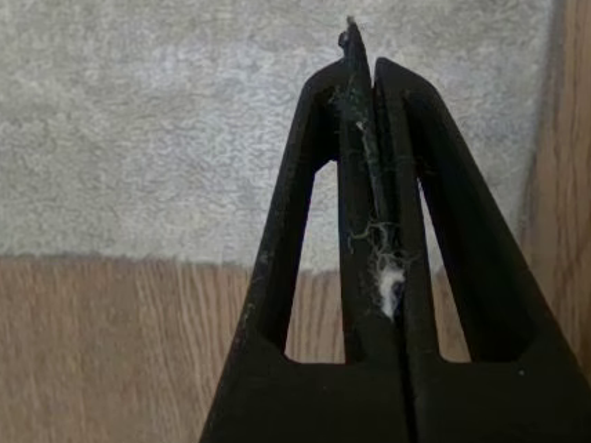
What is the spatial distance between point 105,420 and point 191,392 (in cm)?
6.3

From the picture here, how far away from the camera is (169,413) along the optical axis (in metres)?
0.60

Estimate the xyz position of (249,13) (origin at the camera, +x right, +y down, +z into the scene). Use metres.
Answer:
(-0.025, -0.109, 0.458)

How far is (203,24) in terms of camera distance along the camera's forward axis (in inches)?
18.15

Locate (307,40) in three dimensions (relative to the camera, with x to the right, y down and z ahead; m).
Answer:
(0.005, -0.095, 0.463)

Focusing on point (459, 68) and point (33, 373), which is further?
point (33, 373)

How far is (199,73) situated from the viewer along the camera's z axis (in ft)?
1.56

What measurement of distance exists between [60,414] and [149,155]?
21.0 centimetres

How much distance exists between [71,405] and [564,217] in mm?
337

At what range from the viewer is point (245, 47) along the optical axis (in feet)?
1.53

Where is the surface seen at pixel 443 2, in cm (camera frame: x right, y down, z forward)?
(7.5, -11.3, 45.0)

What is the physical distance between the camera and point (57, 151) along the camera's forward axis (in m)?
0.50

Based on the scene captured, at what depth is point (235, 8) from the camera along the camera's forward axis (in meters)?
0.46

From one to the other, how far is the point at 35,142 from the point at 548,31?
0.29 meters

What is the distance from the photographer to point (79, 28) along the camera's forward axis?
0.46 meters

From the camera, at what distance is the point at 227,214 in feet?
1.68

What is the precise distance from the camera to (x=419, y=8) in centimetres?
45.2

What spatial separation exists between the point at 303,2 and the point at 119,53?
0.334 feet

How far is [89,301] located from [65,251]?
43 mm
